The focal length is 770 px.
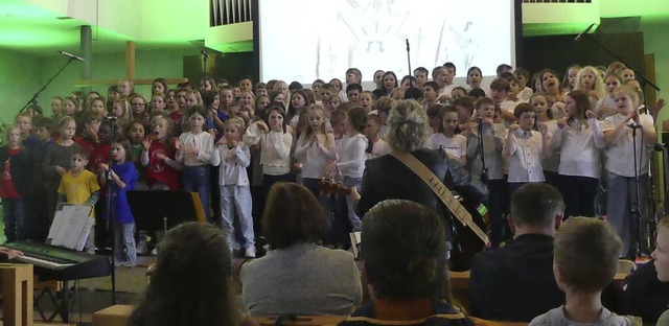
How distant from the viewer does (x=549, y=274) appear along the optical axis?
2.59 m

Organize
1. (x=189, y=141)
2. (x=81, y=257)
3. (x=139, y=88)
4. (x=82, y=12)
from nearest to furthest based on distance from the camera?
1. (x=81, y=257)
2. (x=189, y=141)
3. (x=82, y=12)
4. (x=139, y=88)

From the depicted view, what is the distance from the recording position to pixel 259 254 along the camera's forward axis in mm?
6906

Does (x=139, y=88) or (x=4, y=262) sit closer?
(x=4, y=262)

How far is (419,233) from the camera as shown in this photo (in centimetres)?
171

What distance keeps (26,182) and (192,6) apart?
7059 millimetres

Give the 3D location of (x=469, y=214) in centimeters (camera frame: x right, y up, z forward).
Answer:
(75, -29, 430)

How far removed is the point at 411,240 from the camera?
170 cm

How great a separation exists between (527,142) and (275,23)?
585 centimetres

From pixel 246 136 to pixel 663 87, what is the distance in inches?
337

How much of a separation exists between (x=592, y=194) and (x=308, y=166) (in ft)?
7.79

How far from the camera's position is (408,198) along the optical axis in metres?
3.67

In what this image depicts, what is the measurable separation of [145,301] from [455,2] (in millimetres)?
9290

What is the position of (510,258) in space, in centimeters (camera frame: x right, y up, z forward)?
(60, -33, 264)

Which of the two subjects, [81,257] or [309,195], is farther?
[81,257]

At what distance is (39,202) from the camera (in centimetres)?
737

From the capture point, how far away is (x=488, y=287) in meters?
2.66

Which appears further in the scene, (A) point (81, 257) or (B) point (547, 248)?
(A) point (81, 257)

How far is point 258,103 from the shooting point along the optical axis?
25.5 ft

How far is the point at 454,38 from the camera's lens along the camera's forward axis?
1034cm

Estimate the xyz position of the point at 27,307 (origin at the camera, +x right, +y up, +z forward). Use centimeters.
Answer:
(-159, -75, 402)

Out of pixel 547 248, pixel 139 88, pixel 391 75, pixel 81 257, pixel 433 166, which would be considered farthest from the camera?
pixel 139 88

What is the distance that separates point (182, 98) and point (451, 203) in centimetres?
472
